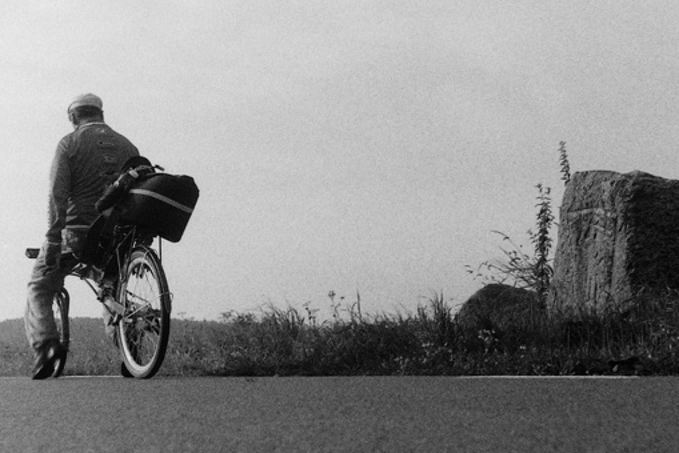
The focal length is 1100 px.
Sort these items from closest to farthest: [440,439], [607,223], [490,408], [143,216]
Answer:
[440,439], [490,408], [143,216], [607,223]

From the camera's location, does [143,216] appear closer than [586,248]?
Yes

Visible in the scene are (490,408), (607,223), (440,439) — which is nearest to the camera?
(440,439)

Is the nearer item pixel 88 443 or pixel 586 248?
pixel 88 443

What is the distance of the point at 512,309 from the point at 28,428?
293 inches

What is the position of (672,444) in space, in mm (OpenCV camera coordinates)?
(1097, 718, 3598)

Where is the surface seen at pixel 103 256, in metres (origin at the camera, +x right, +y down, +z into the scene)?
(-1.91, 0.24, 8.87)

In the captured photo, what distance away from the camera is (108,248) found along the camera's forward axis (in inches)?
347

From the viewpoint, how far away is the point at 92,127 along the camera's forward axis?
8912 millimetres

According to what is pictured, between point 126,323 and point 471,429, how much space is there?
4755 millimetres

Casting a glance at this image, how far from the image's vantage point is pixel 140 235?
28.1 feet

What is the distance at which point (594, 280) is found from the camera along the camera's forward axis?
11.0 meters

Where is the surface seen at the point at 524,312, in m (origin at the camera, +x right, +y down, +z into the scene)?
(1.81, 0.84, 10.71)

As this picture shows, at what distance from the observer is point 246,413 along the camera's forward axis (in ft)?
16.0

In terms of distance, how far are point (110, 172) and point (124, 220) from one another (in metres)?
0.60

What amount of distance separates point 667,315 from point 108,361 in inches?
203

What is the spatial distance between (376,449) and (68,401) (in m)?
2.75

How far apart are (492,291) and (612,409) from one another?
24.1 ft

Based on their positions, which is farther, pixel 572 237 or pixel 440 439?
pixel 572 237

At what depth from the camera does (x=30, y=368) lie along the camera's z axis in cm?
1101

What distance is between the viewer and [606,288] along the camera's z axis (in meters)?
10.8

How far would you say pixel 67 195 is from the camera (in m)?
8.84

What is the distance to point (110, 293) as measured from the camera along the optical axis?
28.9ft
